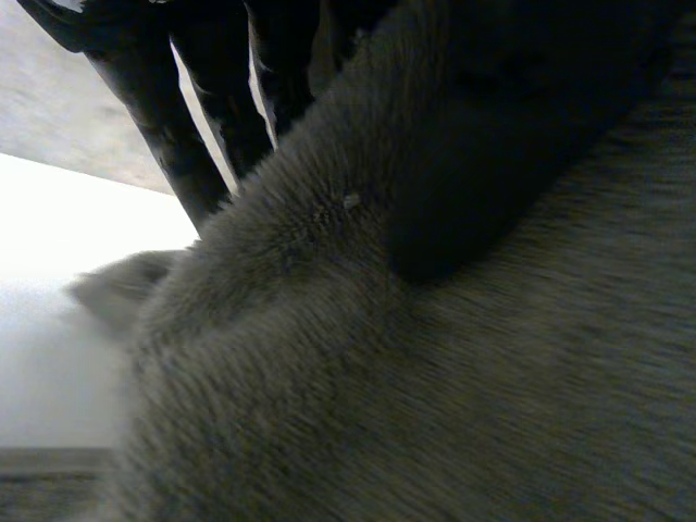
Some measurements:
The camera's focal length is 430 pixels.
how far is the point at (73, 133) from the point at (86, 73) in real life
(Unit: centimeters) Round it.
Estimated: 9 centimeters.

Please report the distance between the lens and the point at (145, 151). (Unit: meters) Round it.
The camera is 0.73 meters from the point at (145, 151).

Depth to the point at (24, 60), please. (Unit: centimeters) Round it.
Roughly 55 centimeters.

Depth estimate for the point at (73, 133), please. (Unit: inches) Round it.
Its depth is about 25 inches.

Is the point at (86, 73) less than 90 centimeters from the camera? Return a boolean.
true

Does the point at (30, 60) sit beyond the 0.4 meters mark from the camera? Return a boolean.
true

